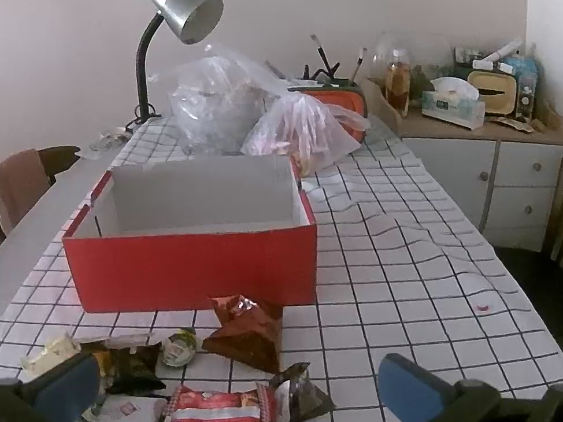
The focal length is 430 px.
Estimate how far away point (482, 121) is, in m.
0.999
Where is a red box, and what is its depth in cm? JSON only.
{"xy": [161, 242], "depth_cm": 44.1}
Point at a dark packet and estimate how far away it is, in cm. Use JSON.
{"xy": [248, 336], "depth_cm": 40.5}
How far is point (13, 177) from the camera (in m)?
0.950
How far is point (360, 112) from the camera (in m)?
0.847
